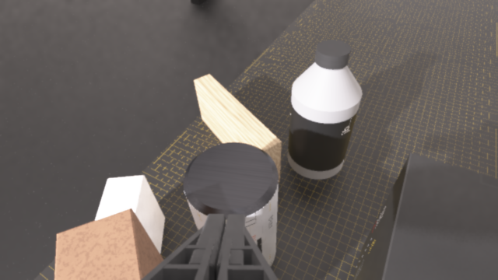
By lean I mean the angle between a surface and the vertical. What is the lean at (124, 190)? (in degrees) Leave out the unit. 90
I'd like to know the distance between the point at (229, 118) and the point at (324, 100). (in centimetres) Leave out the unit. 10.6
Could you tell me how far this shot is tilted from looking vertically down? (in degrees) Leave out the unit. 44
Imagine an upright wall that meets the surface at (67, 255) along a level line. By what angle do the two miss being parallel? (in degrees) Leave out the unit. 90
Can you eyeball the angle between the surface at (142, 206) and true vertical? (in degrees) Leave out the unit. 1
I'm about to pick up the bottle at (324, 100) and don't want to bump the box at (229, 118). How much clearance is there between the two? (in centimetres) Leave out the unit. 2.5
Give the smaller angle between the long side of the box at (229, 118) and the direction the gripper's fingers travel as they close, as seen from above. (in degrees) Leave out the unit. 56
